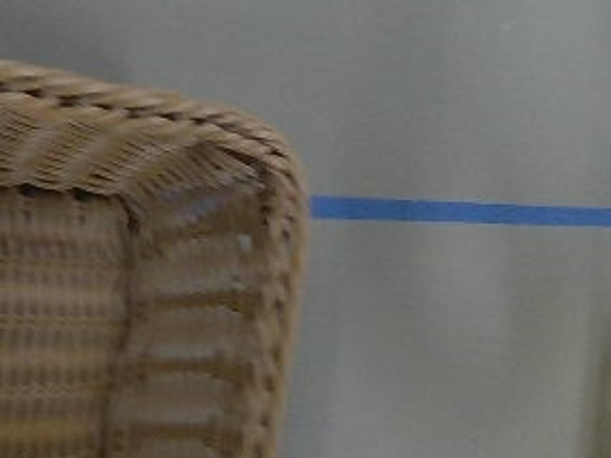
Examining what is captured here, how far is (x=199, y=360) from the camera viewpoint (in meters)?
0.35

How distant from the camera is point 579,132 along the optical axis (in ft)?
1.76

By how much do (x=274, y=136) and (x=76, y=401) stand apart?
12.1 centimetres

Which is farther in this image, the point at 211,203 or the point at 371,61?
the point at 371,61

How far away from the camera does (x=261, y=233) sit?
35.1 centimetres

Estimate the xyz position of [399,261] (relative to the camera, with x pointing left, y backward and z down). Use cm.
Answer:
(-4.3, -46.8, 1.5)

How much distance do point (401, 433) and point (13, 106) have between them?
9.92 inches

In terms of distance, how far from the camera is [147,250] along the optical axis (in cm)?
37.3

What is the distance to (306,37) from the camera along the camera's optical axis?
43.6cm

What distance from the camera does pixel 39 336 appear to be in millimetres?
361

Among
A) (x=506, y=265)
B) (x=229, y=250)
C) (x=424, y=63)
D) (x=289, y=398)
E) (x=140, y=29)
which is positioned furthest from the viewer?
(x=506, y=265)

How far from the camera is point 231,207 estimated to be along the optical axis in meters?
0.36

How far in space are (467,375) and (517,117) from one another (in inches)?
5.18

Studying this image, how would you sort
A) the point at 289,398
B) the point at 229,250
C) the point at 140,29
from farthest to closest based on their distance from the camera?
the point at 289,398 > the point at 140,29 > the point at 229,250

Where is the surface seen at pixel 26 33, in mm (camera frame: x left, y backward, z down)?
(104, -365, -73)

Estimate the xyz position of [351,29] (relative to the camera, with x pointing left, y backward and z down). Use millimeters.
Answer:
(-21, -449, -91)

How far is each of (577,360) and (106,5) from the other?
31.0 cm

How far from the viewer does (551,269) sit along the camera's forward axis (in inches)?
20.67

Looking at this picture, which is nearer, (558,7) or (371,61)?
(371,61)

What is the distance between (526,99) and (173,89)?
0.20 meters

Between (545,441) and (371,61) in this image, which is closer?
(371,61)

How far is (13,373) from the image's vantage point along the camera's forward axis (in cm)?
35.5

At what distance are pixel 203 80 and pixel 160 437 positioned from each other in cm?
14.3
